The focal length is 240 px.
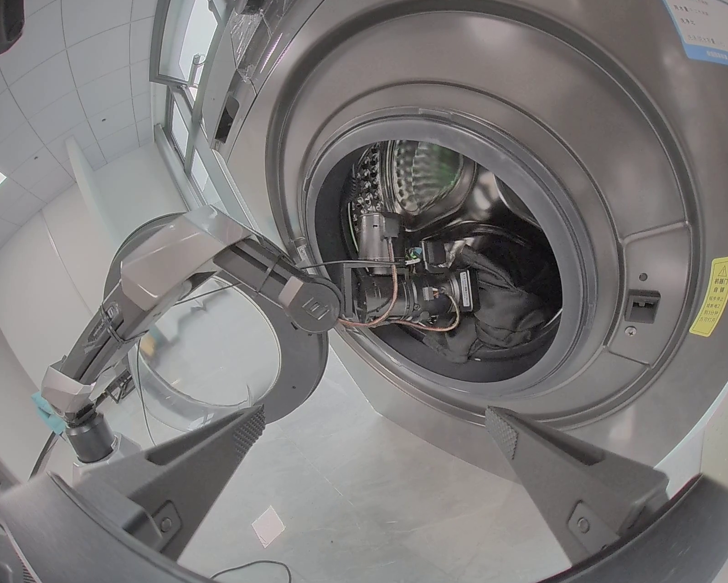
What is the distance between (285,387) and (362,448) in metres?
0.314

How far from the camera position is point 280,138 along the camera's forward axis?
0.225m

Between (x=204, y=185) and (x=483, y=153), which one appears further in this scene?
(x=204, y=185)

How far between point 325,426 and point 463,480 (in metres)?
0.436

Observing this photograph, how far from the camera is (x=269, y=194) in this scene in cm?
30.3

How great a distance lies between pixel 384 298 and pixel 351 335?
193 mm

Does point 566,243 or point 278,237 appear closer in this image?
point 566,243

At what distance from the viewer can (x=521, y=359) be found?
0.768 ft

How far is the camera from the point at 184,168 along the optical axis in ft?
8.708

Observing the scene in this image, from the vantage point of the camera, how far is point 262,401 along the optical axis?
434 millimetres

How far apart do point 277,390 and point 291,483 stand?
14.34 inches

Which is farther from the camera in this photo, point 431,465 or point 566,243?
point 431,465

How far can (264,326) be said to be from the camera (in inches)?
14.60

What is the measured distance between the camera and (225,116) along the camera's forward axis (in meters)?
0.253

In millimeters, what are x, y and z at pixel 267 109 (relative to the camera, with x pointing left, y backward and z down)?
(102, -200, -189)

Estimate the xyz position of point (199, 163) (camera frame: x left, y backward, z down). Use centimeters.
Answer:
(203.3, -236.1, -156.7)

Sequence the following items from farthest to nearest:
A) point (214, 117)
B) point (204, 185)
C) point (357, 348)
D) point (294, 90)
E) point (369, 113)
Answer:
point (204, 185) → point (357, 348) → point (214, 117) → point (294, 90) → point (369, 113)

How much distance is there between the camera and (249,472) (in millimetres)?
609

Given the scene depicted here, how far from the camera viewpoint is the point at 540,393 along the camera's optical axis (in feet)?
0.624

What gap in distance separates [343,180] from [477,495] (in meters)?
0.607

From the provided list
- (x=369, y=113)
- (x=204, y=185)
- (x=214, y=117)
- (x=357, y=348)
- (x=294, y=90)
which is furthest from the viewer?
(x=204, y=185)

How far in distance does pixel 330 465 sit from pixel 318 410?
0.714ft

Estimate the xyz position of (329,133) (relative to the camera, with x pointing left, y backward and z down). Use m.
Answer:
(0.031, -0.187, -0.141)
